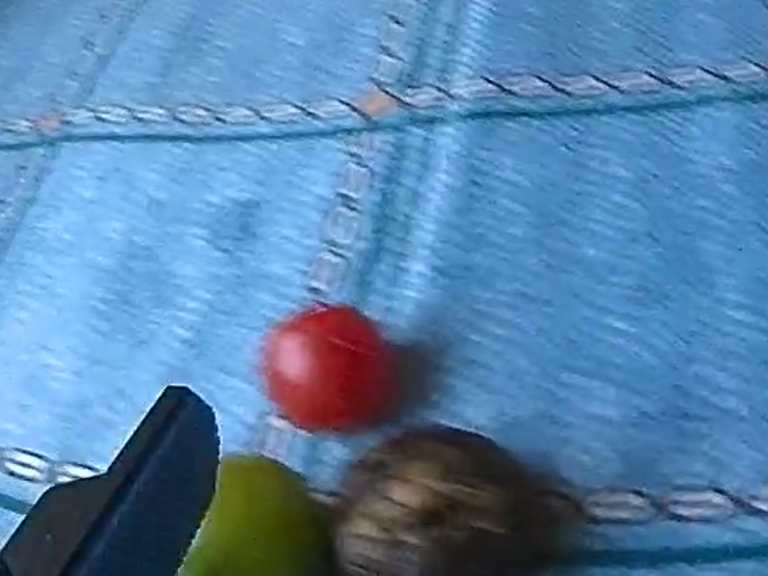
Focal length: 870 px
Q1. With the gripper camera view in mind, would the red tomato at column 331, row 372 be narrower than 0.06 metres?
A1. Yes.

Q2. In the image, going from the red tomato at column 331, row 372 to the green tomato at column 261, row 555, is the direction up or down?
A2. down

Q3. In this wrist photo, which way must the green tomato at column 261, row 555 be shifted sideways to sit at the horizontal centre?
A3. right

